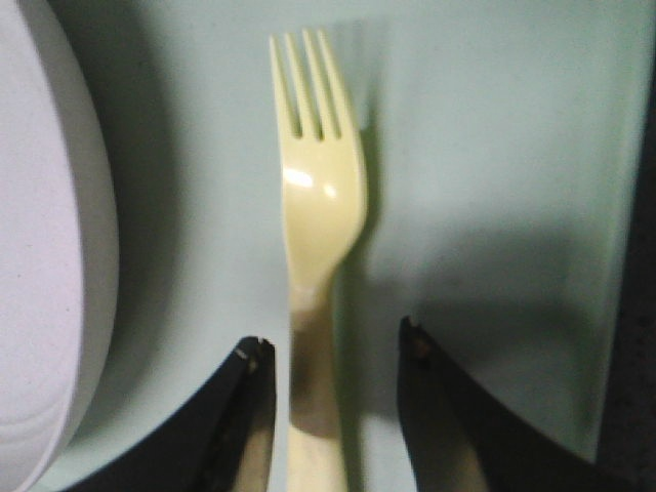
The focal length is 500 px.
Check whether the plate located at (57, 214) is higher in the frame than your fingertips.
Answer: Yes.
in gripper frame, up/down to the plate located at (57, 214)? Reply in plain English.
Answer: 1.6 centimetres up in the wrist view.
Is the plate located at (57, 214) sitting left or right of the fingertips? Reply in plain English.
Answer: I'd say left.
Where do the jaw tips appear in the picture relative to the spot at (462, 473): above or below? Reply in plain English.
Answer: In the picture, the jaw tips are above the spot at (462, 473).
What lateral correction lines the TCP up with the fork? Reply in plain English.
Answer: About 0.4 centimetres to the left.
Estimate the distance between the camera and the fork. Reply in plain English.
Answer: Close to 12.5 centimetres.
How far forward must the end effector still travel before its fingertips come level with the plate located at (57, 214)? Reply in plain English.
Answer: 6.5 centimetres ahead.
